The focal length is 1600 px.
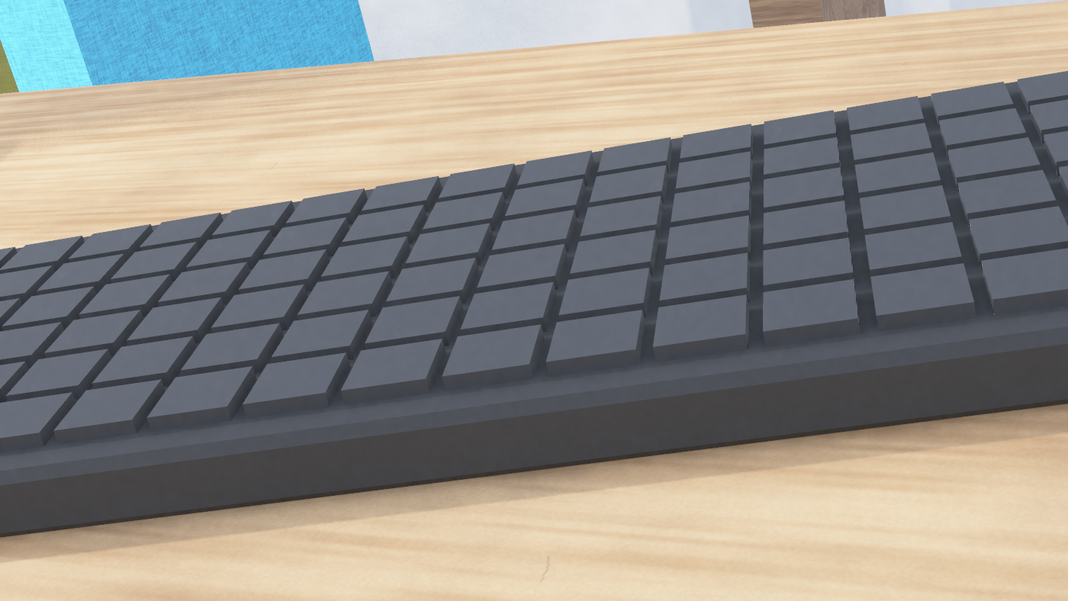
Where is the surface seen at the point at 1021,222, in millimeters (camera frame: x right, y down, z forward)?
(88, -14, 289)

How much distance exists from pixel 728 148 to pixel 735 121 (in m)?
0.072

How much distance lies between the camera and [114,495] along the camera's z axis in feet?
0.958

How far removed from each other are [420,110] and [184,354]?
0.664ft

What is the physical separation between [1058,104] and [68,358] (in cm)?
21.5

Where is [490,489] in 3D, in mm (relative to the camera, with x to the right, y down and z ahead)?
(-8, 33, 278)

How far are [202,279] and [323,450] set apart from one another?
89 millimetres

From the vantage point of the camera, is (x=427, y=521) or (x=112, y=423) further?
(x=112, y=423)

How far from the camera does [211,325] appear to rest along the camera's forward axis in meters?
0.337

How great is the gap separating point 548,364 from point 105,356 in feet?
0.340

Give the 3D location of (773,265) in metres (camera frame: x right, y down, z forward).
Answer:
(0.044, -0.007, 0.296)

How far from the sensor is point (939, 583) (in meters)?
0.225

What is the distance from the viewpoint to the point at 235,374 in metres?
0.305

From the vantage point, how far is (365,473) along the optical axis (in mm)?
283

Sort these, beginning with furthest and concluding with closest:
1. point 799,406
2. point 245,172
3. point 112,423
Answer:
1. point 245,172
2. point 112,423
3. point 799,406

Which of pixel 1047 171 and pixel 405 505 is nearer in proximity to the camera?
pixel 405 505

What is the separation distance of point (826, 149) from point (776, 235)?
0.045 meters

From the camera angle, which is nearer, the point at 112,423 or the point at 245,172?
the point at 112,423

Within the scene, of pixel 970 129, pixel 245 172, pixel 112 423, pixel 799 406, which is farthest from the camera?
pixel 245 172

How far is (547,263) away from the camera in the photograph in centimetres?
32.1

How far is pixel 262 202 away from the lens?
1.498 feet

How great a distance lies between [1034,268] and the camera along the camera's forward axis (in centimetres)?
27.1

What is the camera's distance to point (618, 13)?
10.151ft
